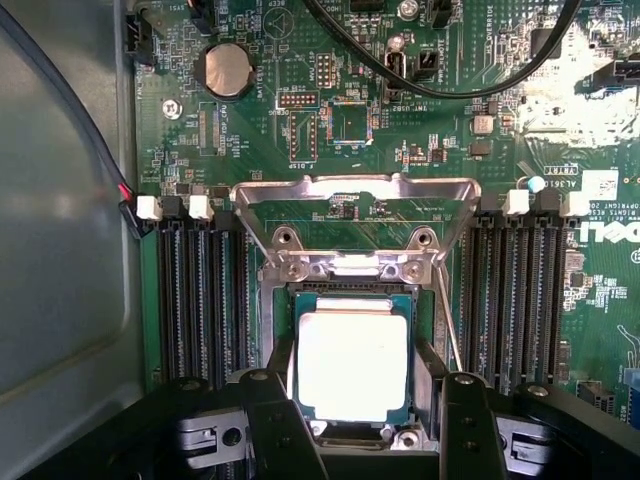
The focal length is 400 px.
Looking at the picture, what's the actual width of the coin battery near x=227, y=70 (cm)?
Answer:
1.9
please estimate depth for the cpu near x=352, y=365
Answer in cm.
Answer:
15.1
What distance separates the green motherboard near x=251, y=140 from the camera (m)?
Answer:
0.162
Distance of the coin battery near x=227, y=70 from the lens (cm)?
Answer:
15.5
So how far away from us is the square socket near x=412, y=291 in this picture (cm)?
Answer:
15.6
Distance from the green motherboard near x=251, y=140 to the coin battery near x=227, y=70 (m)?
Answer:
0.028
